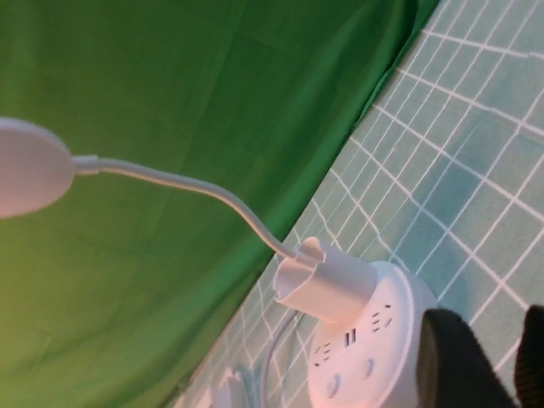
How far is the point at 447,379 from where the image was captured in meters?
0.09

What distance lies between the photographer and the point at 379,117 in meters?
0.59

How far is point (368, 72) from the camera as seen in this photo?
2.011 feet

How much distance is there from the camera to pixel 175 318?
734 mm

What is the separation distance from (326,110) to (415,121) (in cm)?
14.5

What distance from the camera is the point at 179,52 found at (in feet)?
1.95

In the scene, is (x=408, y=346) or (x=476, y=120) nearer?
(x=408, y=346)

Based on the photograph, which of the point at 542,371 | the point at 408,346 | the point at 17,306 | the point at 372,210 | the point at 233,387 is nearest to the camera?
the point at 542,371

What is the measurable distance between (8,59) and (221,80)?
0.761 ft

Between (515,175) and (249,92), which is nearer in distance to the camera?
(515,175)

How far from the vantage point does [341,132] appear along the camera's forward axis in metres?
0.64

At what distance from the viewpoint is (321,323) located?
1.489 ft

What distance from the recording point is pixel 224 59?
23.64 inches

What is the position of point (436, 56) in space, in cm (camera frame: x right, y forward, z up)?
(17.0, 52.9, 15.3)

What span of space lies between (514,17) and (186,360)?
0.61 m

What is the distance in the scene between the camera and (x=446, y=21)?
53.9 centimetres

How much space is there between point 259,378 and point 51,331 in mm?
336

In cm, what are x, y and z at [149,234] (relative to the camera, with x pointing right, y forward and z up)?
(-16.2, 68.7, -4.0)

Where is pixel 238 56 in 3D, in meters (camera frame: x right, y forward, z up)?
(-0.039, 0.600, 0.171)

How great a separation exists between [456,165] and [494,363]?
17.4 centimetres

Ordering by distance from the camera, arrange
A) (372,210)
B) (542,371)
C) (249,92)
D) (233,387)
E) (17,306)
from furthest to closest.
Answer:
(17,306) → (249,92) → (233,387) → (372,210) → (542,371)

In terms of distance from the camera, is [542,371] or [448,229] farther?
[448,229]

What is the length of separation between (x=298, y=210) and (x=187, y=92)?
0.20m
